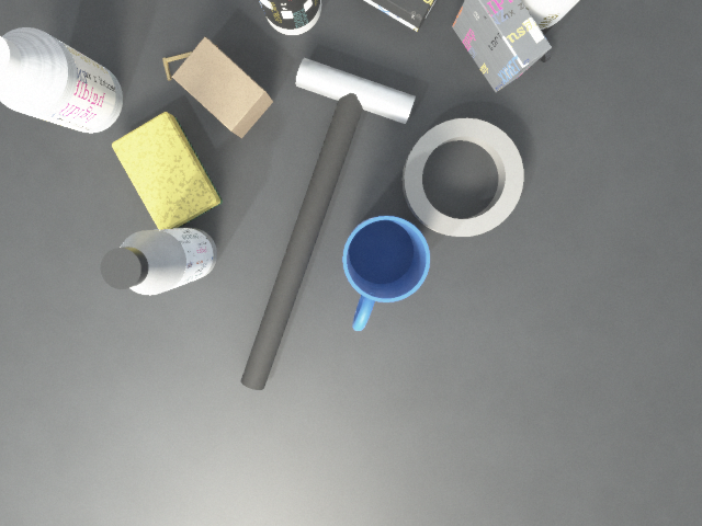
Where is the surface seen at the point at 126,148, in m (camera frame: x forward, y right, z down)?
(0.475, -0.215, -0.110)

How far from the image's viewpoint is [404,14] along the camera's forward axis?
0.47 m

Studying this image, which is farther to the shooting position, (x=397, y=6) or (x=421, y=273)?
(x=397, y=6)

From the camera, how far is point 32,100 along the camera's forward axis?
394 millimetres

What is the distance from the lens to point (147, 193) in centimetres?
47.9

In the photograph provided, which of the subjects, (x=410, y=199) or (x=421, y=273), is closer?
(x=421, y=273)

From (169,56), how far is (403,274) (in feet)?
1.03

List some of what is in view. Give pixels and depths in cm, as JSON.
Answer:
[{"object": "bottle", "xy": [159, 260], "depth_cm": 38.1}, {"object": "mug", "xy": [384, 263], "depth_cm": 50.3}]

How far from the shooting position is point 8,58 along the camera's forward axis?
35.9 centimetres

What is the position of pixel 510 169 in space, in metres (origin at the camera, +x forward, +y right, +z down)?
(0.474, 0.146, -0.086)

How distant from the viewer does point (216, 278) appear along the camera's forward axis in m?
0.51

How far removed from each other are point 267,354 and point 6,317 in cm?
28.5

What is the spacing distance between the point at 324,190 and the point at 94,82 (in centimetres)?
22.6

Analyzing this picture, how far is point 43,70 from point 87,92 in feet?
0.16

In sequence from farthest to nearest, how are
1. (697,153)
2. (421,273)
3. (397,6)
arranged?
(697,153) → (397,6) → (421,273)

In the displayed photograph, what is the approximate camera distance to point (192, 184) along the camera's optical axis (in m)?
0.48

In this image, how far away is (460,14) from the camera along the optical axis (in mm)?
453

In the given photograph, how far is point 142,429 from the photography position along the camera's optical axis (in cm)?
52.6
